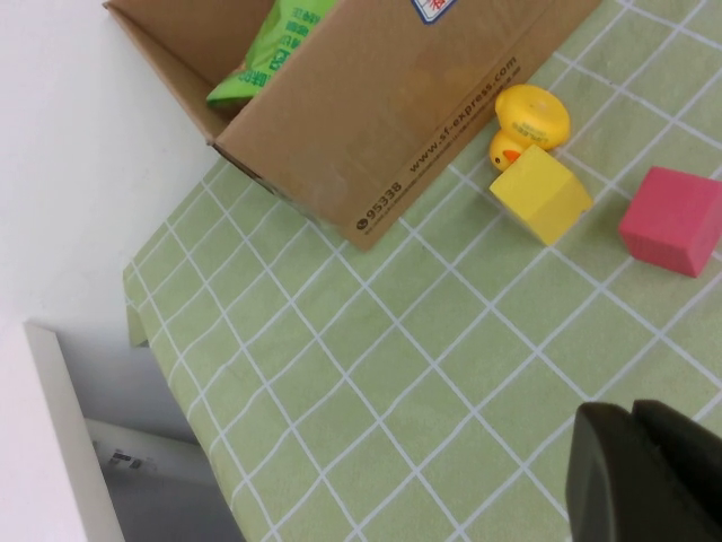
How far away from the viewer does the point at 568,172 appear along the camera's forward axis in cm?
37.7

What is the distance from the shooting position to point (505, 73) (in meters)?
0.442

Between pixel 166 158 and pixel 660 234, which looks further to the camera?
pixel 166 158

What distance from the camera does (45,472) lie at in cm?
52.6

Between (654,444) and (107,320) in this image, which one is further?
(107,320)

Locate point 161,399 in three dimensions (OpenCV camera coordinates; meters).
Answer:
(-0.224, 0.137, 0.787)

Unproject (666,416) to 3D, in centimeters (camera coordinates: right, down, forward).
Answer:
(4.6, 2.0, 10.3)

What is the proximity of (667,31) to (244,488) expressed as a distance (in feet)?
1.302

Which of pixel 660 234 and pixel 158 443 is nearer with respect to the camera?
pixel 660 234

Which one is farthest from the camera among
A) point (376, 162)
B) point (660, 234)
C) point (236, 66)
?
point (236, 66)

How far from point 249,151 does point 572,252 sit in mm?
193

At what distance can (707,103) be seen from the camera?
388mm

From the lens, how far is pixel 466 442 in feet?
1.277

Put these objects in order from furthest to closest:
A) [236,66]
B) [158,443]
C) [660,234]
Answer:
[158,443] > [236,66] > [660,234]

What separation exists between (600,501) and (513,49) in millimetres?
387

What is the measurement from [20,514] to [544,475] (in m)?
0.397

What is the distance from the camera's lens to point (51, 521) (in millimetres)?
501

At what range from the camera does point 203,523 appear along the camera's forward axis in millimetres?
869

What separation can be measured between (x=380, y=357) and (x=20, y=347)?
356mm

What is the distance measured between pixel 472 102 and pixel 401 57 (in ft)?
0.253

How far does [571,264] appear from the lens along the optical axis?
1.299 feet

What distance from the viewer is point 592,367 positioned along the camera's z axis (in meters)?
0.367

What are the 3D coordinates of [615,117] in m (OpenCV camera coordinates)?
(0.157, -0.098, 0.416)
